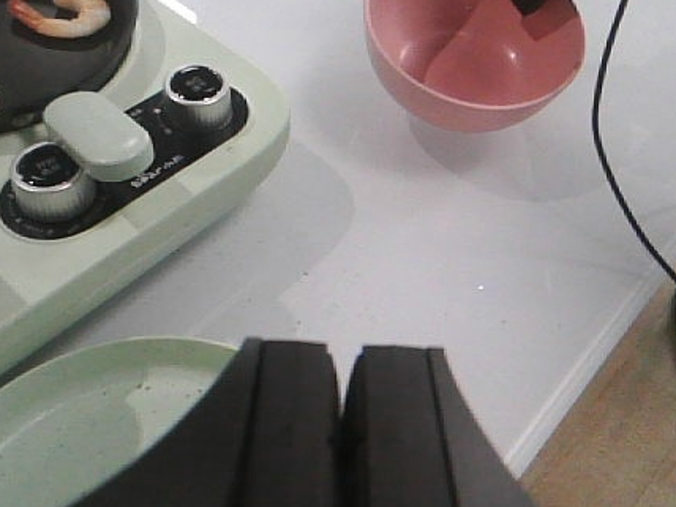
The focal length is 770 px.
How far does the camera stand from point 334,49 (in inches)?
21.15

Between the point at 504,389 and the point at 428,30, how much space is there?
0.847 ft

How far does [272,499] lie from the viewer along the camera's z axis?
0.080 m

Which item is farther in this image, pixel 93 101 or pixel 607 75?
pixel 607 75

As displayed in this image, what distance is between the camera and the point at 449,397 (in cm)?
10.1

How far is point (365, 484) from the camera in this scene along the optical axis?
0.083 m

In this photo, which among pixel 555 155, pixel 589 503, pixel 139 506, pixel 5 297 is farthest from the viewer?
pixel 589 503

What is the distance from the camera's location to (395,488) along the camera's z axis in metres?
0.082

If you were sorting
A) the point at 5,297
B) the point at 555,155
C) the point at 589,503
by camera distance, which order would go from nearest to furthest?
the point at 5,297
the point at 555,155
the point at 589,503

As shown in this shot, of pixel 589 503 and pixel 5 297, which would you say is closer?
pixel 5 297

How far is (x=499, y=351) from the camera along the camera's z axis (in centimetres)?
39.6

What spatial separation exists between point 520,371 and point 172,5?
0.358 meters

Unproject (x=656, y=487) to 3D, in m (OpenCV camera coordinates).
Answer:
(0.485, 0.355, 1.198)

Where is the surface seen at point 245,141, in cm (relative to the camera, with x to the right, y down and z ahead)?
(-4.7, -5.7, 39.4)

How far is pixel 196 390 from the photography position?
0.365 m

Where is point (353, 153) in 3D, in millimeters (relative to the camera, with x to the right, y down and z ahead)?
(9, -62, 476)

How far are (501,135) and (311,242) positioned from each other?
153 mm

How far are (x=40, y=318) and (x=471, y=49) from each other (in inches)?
12.71

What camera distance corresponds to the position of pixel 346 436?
0.102 meters

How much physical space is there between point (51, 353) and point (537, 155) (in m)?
0.306

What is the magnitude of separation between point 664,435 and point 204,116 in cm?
110.6

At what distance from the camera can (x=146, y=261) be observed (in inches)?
14.51

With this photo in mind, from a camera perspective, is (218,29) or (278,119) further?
(218,29)
